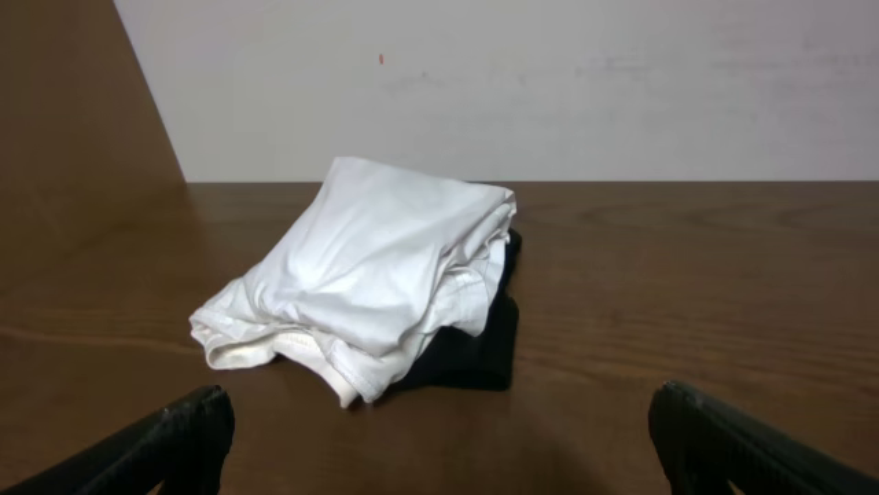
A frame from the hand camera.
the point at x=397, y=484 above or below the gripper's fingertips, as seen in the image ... below
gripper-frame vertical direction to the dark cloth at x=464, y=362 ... down
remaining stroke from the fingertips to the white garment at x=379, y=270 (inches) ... 7.7
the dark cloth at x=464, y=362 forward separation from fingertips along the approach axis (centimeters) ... 16.2
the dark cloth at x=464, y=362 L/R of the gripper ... right
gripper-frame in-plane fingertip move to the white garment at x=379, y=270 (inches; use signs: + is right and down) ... [-1.7, 3.0]
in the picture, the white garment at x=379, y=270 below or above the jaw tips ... above
